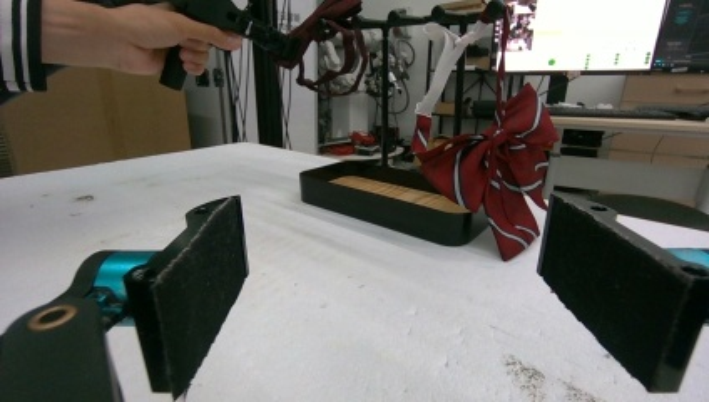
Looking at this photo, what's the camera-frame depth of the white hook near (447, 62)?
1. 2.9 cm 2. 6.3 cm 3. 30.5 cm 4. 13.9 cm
3
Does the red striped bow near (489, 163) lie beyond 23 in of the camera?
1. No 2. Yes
1
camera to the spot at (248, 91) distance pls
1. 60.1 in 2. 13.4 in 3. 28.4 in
1
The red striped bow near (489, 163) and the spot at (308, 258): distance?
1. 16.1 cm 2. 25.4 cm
1
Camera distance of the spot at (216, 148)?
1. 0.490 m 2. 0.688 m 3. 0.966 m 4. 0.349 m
2
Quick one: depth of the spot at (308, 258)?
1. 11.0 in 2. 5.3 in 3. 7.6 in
1
